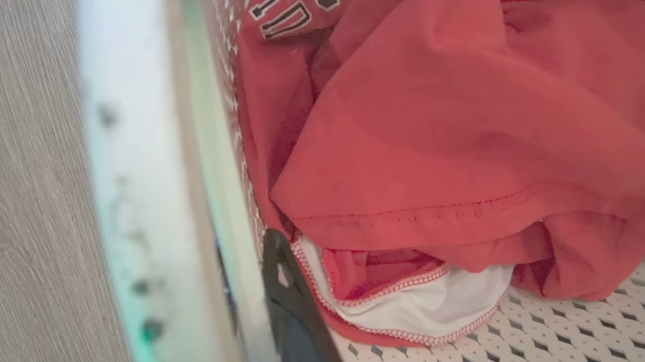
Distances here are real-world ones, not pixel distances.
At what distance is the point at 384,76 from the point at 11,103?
1.226 ft

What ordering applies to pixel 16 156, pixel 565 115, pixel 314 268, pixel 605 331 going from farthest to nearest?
pixel 16 156 > pixel 605 331 > pixel 314 268 > pixel 565 115

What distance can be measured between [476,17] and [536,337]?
14.5 centimetres

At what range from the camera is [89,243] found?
0.334m

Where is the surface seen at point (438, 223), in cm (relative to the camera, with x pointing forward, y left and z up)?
(15.0, -4.5, -1.7)

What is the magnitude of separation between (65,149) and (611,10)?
0.403 m

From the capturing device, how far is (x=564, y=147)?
5.38 inches

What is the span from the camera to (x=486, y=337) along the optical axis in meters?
0.179

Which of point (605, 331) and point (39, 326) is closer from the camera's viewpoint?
point (605, 331)

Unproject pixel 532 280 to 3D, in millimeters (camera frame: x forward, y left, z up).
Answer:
(197, -104, -50)

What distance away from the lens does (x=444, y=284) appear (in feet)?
0.567

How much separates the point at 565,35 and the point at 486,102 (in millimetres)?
52

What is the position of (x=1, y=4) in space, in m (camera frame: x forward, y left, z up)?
(0.303, 0.308, 0.174)

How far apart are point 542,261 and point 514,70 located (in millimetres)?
116

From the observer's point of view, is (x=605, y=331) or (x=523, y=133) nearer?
(x=523, y=133)

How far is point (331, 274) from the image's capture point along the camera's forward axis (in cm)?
15.7

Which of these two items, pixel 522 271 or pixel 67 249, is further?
pixel 67 249

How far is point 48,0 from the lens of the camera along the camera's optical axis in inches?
12.41

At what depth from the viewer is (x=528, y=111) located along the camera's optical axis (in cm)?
12.6

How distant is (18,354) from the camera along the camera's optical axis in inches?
12.70

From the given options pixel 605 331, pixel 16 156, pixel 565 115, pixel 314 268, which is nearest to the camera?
pixel 565 115

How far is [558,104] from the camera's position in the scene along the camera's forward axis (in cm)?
12.6
